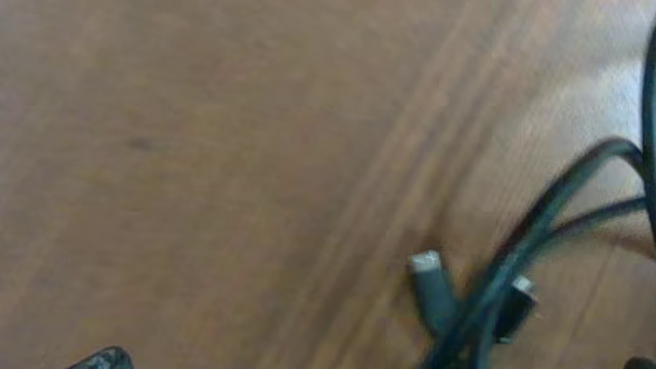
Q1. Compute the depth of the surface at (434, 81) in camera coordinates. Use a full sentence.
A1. The depth at the surface at (434, 81) is 23.4 centimeters.

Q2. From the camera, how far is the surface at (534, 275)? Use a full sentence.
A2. The surface at (534, 275) sits 21.6 centimeters from the camera.

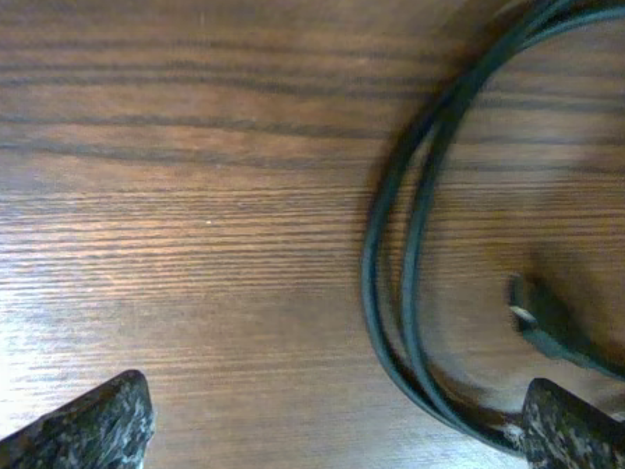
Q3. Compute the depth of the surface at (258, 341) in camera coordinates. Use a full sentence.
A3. The depth at the surface at (258, 341) is 15.9 centimeters.

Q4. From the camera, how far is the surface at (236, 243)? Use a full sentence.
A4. The surface at (236, 243) sits 14.7 centimeters from the camera.

